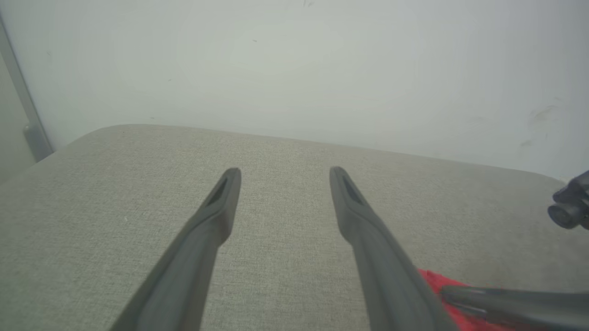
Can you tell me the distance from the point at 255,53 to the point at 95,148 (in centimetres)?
37.4

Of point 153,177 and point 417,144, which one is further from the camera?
point 417,144

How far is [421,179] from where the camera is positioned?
38.6 cm

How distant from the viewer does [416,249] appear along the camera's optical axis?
0.25m

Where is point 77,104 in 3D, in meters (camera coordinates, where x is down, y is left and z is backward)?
(-0.143, 0.594, -0.599)

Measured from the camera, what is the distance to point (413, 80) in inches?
22.66

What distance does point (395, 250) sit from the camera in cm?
6.4

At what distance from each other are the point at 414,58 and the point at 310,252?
1.779 feet

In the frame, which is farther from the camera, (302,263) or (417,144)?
(417,144)

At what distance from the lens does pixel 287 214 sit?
272mm

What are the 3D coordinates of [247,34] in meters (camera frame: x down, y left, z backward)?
(-0.281, 0.104, -0.516)

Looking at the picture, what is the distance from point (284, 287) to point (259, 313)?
3.0 cm

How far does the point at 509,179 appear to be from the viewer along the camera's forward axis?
443mm

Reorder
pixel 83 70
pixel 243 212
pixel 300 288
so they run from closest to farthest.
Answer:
pixel 300 288
pixel 243 212
pixel 83 70

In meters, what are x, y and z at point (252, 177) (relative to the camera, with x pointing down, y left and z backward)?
(0.031, 0.059, -0.326)

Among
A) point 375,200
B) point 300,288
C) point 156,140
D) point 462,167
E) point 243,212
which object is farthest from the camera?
point 462,167

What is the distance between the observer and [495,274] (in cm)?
23.8

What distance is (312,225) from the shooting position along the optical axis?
0.863 feet

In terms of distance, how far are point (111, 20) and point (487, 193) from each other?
33.56 inches

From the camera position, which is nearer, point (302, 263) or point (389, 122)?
point (302, 263)

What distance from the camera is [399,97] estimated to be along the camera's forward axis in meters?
0.60

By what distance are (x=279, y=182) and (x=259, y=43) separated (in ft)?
1.21

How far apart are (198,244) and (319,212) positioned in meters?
0.23
